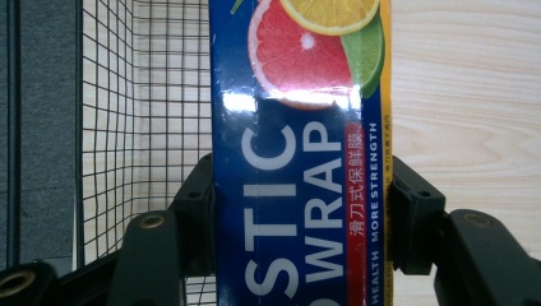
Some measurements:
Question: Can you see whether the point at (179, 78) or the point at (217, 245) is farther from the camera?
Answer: the point at (179, 78)

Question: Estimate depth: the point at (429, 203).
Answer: 6.8 centimeters

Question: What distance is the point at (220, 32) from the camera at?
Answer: 7.3 centimeters

